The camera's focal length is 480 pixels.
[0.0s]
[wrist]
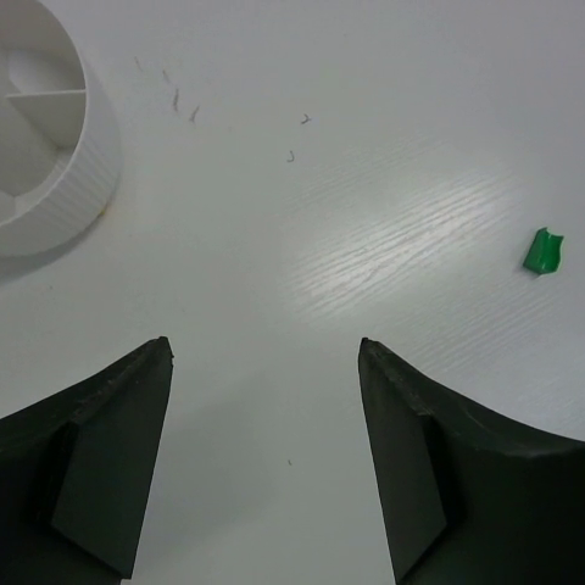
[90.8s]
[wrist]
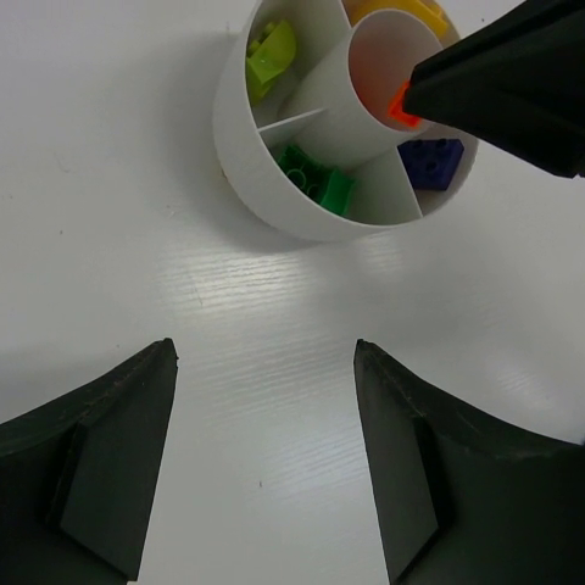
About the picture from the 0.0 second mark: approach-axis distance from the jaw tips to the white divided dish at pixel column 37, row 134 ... 17 cm
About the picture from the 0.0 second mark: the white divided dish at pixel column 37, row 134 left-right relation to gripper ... left
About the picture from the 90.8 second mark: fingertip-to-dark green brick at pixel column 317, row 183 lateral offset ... 3 cm to the right
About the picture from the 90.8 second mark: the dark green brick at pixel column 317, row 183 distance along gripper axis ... 16 cm
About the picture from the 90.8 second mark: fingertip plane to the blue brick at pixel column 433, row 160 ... 16 cm
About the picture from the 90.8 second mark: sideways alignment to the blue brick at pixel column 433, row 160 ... 10 cm to the right
